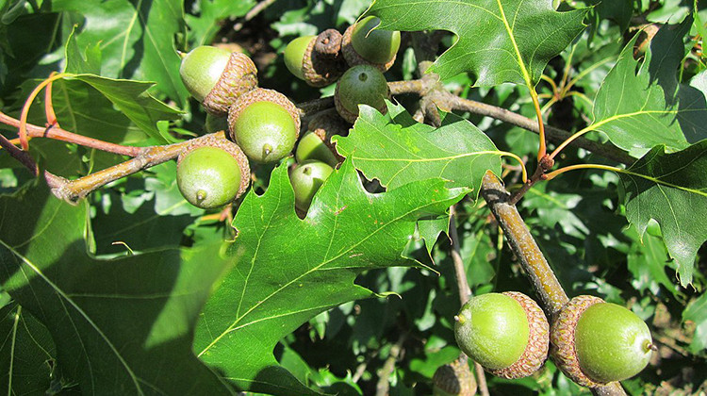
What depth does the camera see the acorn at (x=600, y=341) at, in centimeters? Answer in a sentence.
It's 17.8 centimeters away.
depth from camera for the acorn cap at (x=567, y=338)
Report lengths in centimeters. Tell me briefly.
18.1 centimeters or so.
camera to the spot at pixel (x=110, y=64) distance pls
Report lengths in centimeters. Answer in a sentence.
The camera is 28.5 centimeters from the spot at pixel (x=110, y=64).
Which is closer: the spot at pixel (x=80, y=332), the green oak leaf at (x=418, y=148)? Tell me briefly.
the spot at pixel (x=80, y=332)
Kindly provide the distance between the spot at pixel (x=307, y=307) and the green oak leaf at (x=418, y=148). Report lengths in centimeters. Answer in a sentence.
It's about 5.3 centimeters.
